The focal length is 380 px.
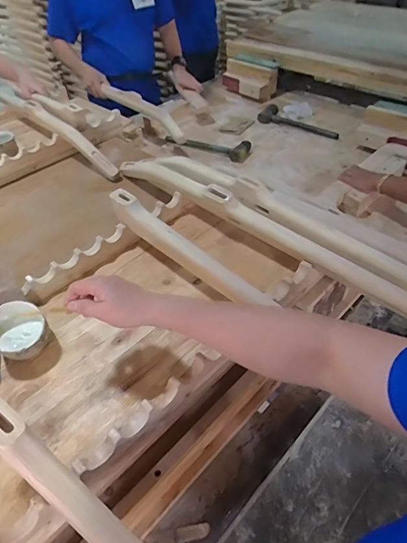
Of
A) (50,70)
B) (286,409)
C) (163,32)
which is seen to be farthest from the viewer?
(50,70)

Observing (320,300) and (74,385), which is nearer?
(74,385)

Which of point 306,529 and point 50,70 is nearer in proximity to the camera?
point 306,529

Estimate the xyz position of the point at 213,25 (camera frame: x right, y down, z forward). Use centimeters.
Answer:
(5.6, -136.5, 208.9)

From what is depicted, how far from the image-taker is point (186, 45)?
2.364 meters

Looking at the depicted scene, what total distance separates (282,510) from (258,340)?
43.05 inches

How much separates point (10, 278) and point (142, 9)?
4.137 ft

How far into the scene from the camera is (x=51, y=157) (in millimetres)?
1053

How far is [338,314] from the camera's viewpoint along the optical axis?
827 millimetres

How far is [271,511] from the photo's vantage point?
122.1 centimetres

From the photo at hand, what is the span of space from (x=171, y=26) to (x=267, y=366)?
1.448m

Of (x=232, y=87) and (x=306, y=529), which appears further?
(x=232, y=87)

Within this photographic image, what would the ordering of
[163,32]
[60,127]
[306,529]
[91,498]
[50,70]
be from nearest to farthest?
1. [91,498]
2. [60,127]
3. [306,529]
4. [163,32]
5. [50,70]

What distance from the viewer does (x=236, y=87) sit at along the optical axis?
5.125 feet

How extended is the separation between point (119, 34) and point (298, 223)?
1224 mm

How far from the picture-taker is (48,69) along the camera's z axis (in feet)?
7.832

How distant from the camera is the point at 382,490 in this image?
121.4 centimetres

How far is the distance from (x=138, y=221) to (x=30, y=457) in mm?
429

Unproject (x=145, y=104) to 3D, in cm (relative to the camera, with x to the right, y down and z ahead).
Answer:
(-19.6, -56.3, 126.9)

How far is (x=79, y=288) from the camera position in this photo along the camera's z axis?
0.482 metres

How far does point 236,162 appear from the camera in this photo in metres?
1.273

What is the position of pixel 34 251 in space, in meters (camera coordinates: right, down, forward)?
(-0.351, -0.042, 0.783)

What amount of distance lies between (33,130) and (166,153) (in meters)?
0.441
